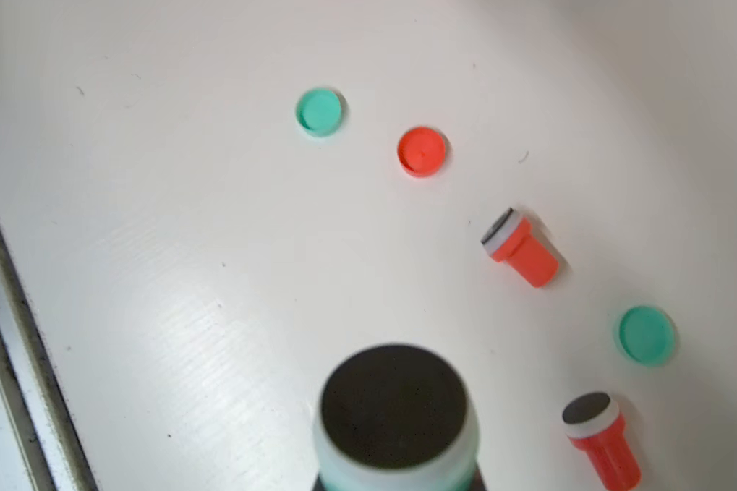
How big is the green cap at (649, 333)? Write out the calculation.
Real span ≈ 2.8 cm
Edge pixels: (627, 355), (667, 316)
Span in the image = sqrt((667 - 627)^2 + (355 - 316)^2) = 56 px
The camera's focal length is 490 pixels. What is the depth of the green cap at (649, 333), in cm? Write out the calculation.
Distance from the camera = focal length * real span / span in the image = 490 * 2.8 / 56 = 24.5 cm
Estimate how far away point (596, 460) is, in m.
0.216
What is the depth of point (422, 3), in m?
0.302
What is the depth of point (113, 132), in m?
0.292
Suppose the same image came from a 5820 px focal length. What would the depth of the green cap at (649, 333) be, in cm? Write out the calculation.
Distance from the camera = focal length * real span / span in the image = 5820 * 2.8 / 56 = 291.0 cm
